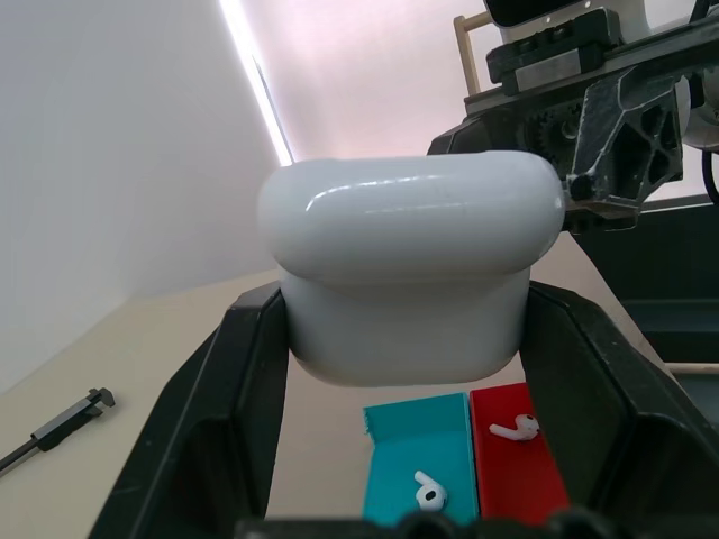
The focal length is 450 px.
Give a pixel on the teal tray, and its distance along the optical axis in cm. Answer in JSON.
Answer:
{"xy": [392, 438], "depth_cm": 29.5}

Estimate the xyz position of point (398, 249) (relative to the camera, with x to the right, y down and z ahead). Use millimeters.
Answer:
(7, -4, 73)

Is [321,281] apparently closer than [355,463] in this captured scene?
Yes

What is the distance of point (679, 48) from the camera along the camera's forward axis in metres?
0.108

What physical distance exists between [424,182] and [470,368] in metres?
0.042

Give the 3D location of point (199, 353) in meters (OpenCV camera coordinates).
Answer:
(-0.025, 0.012, 0.071)

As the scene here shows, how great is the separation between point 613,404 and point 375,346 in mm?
44

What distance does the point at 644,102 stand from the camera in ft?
0.338

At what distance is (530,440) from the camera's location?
0.264 metres

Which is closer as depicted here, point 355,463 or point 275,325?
point 275,325

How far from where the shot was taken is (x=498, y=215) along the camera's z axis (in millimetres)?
71

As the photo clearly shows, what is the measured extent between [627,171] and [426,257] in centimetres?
7.2

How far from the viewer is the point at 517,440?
0.267m

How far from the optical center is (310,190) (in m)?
0.073

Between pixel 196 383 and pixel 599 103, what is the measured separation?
0.344ft

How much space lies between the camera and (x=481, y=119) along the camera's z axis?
15.4cm

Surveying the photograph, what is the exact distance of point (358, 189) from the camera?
0.240 feet

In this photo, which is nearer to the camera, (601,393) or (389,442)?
(601,393)
